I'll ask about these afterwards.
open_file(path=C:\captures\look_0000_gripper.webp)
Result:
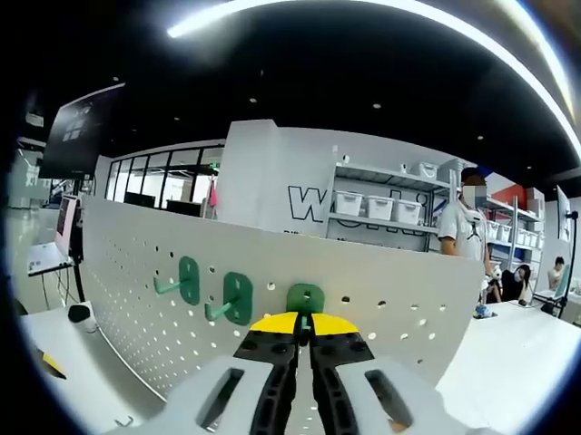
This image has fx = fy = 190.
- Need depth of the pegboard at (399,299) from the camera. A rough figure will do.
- 0.1 m.
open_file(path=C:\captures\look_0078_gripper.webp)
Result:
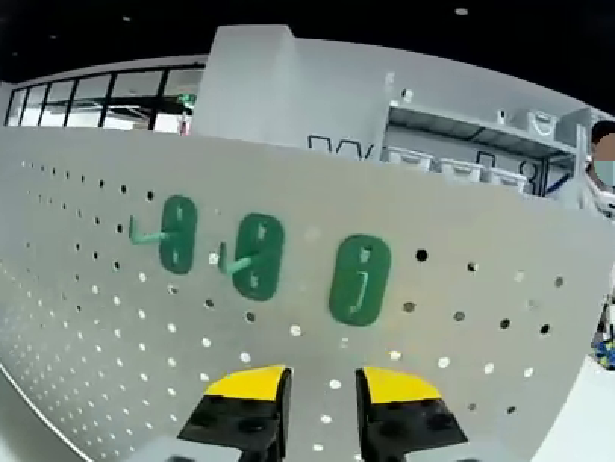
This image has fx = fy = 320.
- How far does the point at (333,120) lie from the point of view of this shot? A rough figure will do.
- 2.6 m.
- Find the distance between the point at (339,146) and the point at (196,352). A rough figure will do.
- 2.5 m.
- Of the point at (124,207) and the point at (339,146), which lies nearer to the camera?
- The point at (124,207).
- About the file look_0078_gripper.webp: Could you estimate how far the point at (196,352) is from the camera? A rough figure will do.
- 0.2 m.
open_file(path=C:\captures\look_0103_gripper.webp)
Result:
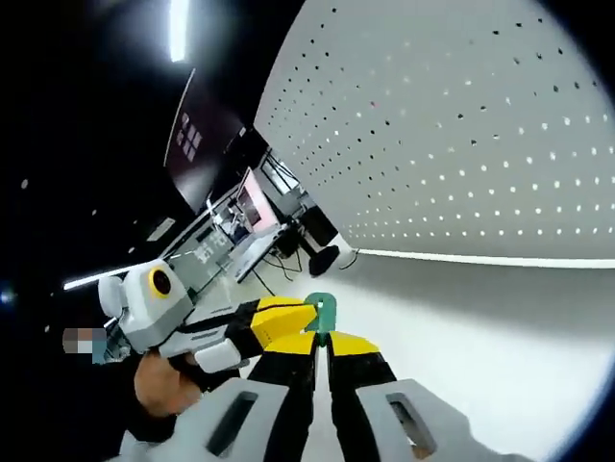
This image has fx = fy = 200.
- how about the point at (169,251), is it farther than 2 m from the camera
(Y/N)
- Y.
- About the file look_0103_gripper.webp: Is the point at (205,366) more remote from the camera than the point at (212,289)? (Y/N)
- N.
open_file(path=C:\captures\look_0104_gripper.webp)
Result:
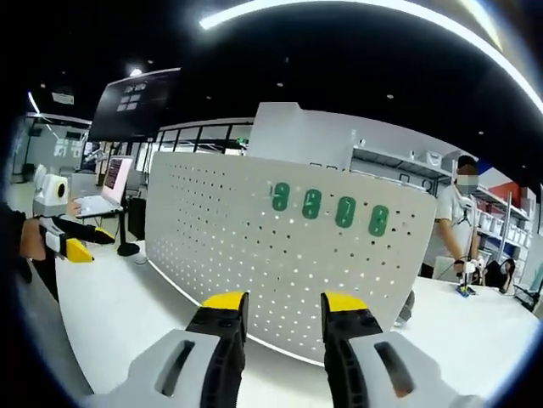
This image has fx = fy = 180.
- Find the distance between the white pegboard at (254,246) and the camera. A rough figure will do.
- 0.3 m.
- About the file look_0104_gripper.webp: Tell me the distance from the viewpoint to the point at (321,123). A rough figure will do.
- 2.7 m.
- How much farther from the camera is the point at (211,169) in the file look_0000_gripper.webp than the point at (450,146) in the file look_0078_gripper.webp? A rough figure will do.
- 1.0 m.
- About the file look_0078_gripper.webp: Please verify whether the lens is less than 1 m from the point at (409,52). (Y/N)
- N.
